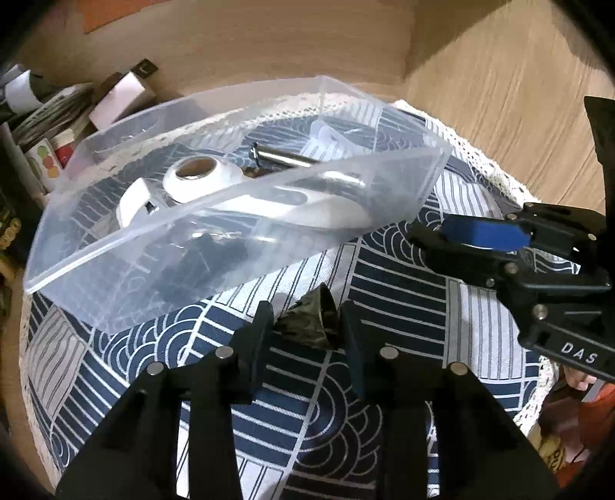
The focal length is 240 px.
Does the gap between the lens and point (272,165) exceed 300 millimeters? no
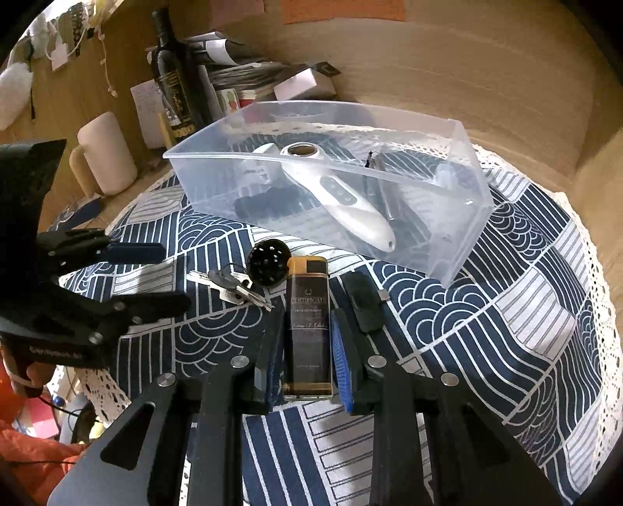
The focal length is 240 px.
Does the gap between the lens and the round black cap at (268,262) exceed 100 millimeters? yes
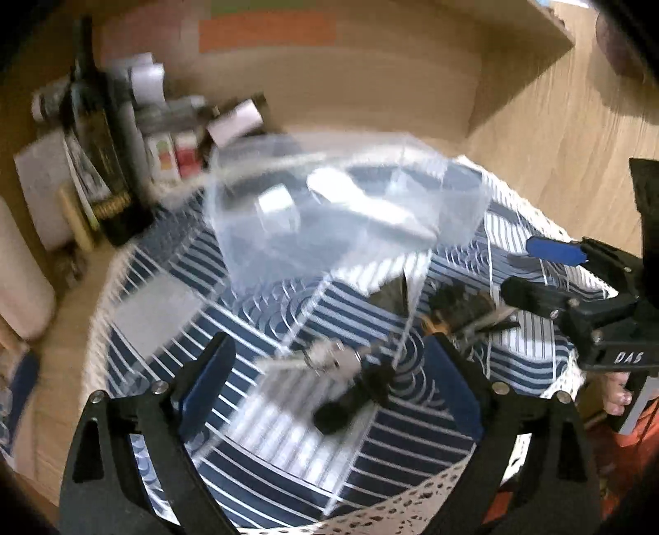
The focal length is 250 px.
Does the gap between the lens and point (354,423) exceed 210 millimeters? no
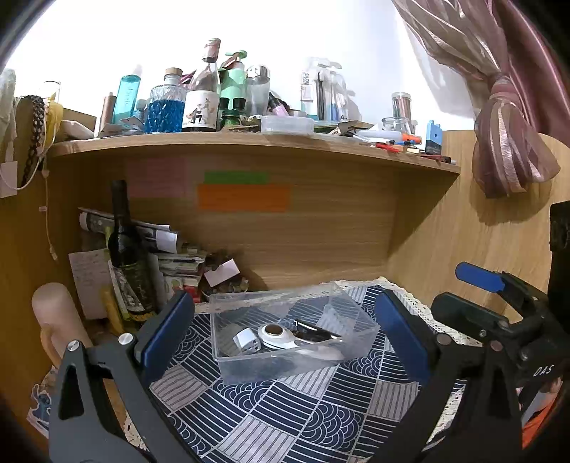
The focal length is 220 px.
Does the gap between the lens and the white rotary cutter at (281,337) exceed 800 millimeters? no
